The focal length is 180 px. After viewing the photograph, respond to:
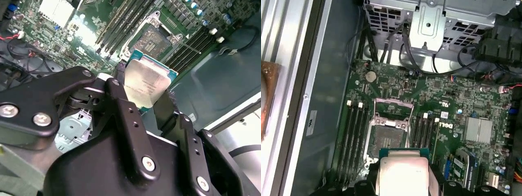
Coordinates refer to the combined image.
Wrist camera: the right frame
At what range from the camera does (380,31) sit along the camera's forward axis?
33.9 centimetres

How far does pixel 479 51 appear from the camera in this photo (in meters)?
0.259

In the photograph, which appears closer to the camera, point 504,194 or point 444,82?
point 504,194

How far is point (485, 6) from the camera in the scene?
24.9 cm

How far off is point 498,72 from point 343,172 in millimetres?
344

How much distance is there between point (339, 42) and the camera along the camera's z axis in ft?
0.816

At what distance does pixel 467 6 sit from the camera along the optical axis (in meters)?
0.249

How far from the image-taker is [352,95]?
323mm

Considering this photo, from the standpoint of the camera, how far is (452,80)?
1.010 feet

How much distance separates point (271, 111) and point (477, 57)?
388 mm

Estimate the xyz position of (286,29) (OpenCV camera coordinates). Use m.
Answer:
(-0.214, -0.140, 0.356)

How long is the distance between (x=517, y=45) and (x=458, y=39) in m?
0.091

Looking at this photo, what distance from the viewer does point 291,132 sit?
0.170 metres

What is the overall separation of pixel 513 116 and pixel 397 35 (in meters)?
0.263

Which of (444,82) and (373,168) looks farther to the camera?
(444,82)

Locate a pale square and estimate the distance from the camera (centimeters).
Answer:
(402, 174), 14.8 centimeters

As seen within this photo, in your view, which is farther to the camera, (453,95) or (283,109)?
(283,109)

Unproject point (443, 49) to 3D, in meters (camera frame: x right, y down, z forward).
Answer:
(0.103, -0.096, 0.343)
